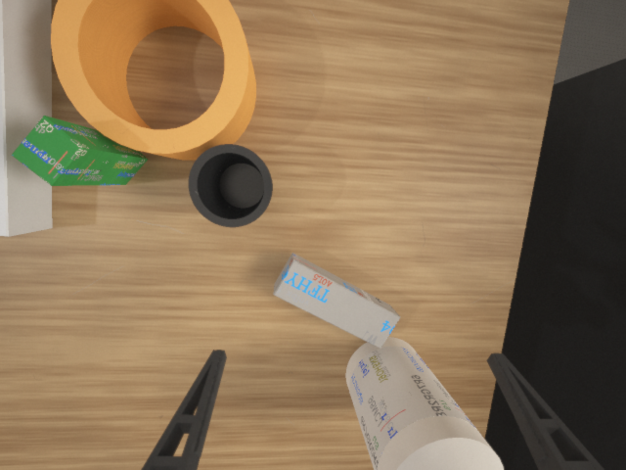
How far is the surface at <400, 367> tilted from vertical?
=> 0°
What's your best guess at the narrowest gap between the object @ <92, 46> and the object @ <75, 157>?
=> 0.5 centimeters
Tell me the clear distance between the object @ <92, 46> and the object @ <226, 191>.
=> 0.5 centimeters
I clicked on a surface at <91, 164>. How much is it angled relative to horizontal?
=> 90°
